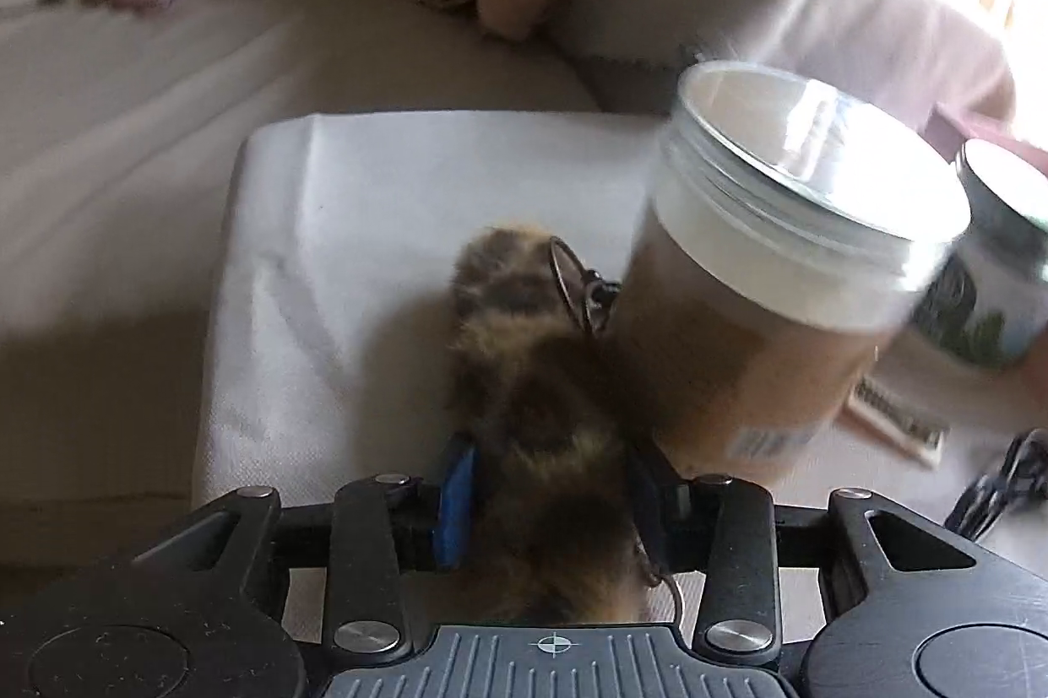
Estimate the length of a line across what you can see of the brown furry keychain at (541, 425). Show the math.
Actual size ~ 3.7 cm
Endpoints: (457, 429), (621, 422)
Size in the image = sqrt((621 - 457)**2 + (429 - 422)**2) = 164 px
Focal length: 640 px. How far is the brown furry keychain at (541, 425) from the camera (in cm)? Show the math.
Depth = focal length * actual size / size in the image = 640 * 3.7 / 164 = 14.4 cm
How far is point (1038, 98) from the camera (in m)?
1.799
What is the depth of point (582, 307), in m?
0.162
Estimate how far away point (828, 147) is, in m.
0.127
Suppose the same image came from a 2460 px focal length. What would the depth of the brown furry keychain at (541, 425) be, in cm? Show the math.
Depth = focal length * actual size / size in the image = 2460 * 3.7 / 164 = 55.5 cm
